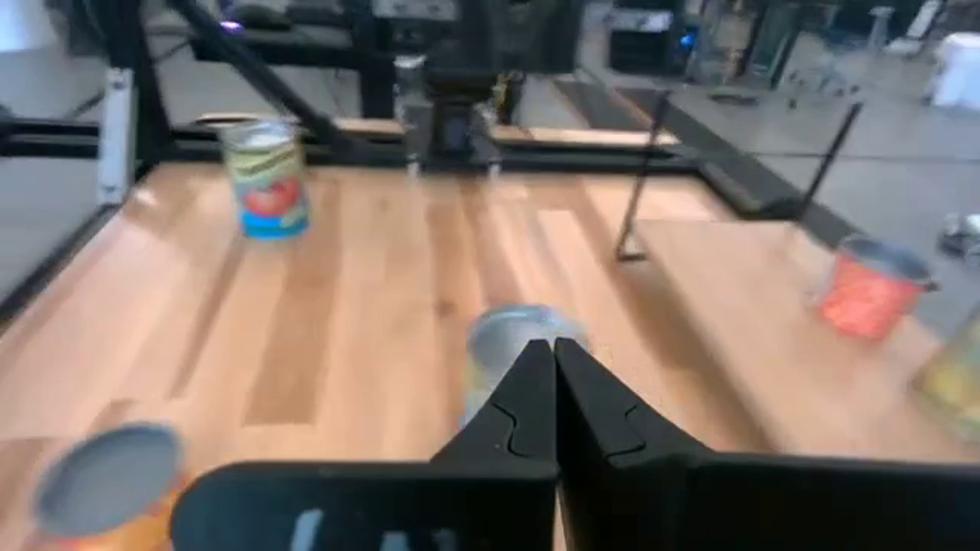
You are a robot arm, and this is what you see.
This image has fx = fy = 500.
(1) If this image were displayed normally, would the tomato can at (264,152) show up on the right or left half?
Solution: left
(2) If the orange can at (879,282) and the tomato can at (264,152) traded places, would the orange can at (879,282) then be on the right or left of the tomato can at (264,152) in the photo?
Solution: left
(3) Starting from the centre of the picture, which direction leads away from the orange can at (879,282), left or right?
Solution: left
